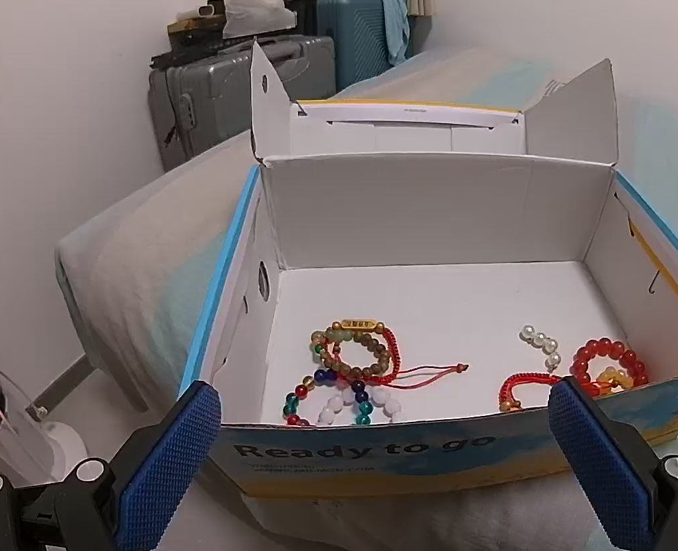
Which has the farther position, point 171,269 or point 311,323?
point 171,269

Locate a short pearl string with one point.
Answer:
(542, 342)

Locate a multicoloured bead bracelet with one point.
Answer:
(330, 392)

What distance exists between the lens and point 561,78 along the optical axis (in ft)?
3.359

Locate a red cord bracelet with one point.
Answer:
[522, 385]

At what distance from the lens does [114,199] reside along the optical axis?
0.921 m

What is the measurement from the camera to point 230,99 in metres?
0.785

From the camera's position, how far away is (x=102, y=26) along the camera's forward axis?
2.311 feet

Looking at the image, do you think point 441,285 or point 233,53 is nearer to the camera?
point 441,285

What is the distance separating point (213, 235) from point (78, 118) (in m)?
0.647

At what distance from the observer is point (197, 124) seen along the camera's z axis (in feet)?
2.661

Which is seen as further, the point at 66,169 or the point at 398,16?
the point at 398,16

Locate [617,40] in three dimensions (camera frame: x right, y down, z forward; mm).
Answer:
(858, -755, 914)

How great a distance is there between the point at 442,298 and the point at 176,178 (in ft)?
1.395

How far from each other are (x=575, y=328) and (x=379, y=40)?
1104mm

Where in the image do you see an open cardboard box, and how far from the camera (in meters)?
(598, 209), 0.347 meters

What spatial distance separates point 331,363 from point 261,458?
4.67 inches

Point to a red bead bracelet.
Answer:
(609, 362)

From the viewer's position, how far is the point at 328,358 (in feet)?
0.983

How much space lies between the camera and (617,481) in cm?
6.2

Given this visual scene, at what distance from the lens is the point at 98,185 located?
0.870 meters

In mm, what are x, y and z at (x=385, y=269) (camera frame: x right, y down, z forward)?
(45, -6, 398)
